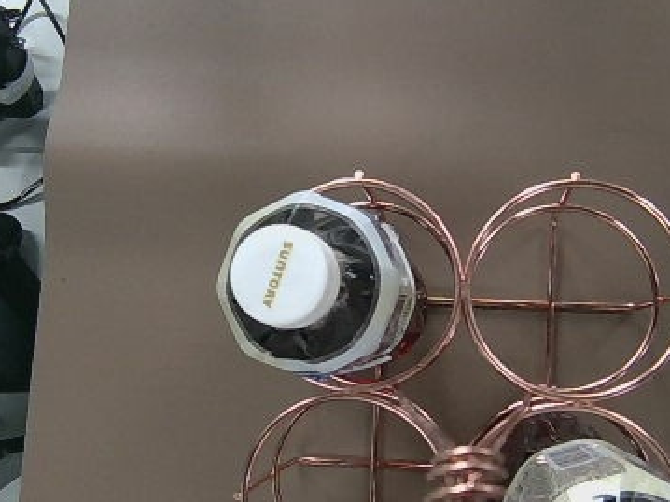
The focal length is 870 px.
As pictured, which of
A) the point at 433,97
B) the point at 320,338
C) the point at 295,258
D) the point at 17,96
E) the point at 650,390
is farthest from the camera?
the point at 17,96

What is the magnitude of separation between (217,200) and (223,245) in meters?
0.025

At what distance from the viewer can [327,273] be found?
25.2cm

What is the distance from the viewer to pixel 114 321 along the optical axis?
48.0 centimetres

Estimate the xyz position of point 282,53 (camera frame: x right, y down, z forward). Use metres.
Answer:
(-0.029, -0.108, 0.486)

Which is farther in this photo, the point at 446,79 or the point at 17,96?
the point at 17,96

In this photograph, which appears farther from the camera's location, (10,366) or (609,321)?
(10,366)

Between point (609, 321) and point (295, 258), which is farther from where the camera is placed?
point (609, 321)

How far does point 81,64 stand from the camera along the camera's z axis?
50.1 centimetres

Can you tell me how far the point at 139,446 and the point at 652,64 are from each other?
0.339 meters

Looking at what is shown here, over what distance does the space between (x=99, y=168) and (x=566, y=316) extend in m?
0.268

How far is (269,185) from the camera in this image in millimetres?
478

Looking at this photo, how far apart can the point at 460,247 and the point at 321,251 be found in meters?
0.219

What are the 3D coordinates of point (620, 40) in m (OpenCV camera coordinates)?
(0.148, -0.109, 0.461)

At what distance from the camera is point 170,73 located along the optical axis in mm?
493

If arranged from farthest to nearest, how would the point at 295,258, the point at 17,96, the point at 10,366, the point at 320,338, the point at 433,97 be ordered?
the point at 17,96, the point at 10,366, the point at 433,97, the point at 320,338, the point at 295,258

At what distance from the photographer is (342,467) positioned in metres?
0.454

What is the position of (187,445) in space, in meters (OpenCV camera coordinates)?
(-0.080, 0.106, 0.467)

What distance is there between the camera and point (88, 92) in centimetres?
49.9

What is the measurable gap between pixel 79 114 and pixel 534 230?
0.261 meters

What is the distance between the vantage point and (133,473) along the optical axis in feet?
1.539

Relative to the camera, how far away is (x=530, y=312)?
45.0 cm

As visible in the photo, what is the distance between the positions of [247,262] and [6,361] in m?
0.311
